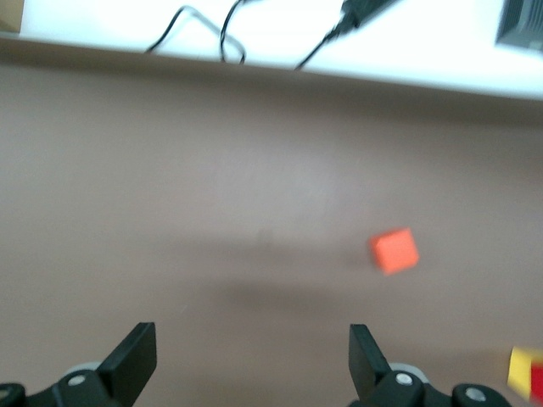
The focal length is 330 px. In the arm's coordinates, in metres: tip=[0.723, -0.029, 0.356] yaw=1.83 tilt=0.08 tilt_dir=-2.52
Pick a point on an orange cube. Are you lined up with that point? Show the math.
Orange cube: at (394, 250)
Where the gripper would land: (274, 243)
Offset right in the image ≈ 0.176 m
Offset up in the image ≈ -0.008 m
Image right, in the arm's axes = (cos(yaw), sin(yaw)) = (cos(1.83), sin(1.83)) = (-0.256, 0.967)
Image up, in the arm's axes = (-sin(yaw), cos(yaw)) = (-0.967, -0.256)
Move = offset right × image right + offset up × image up = 0.176 × (-0.256, 0.967) + (-0.008) × (-0.967, -0.256) = (-0.037, 0.172) m
New position = tip + move = (0.723, -0.029) + (-0.037, 0.172) = (0.686, 0.143) m
Distance to move = √((-0.037)² + 0.172²) = 0.176 m
Lined up (within 0.02 m)? 0.176 ≥ 0.02, so no
